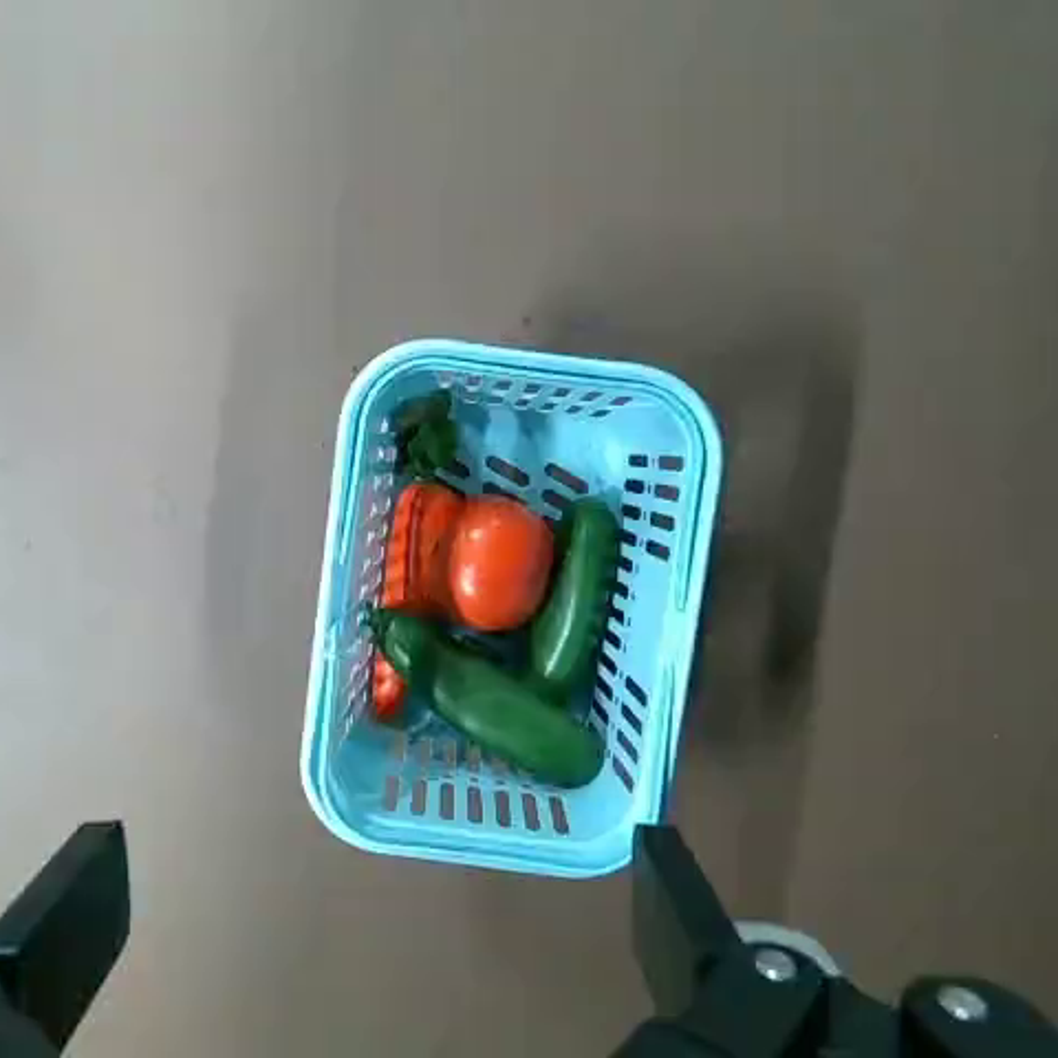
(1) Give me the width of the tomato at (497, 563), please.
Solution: 2.6 inches
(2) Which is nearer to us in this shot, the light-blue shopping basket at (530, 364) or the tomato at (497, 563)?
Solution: the light-blue shopping basket
